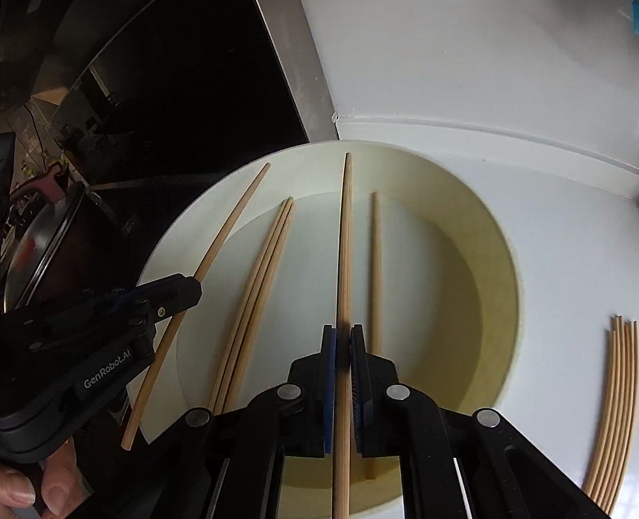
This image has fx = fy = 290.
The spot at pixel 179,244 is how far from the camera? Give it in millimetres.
259 mm from the camera.

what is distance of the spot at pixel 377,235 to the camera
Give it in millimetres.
Somewhere near 242 mm.

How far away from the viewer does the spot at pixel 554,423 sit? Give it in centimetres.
13.6 cm or so.

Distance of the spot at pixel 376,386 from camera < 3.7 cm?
no

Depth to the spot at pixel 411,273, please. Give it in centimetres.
21.8 cm.

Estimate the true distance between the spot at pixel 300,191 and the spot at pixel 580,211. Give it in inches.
12.5 in or so.

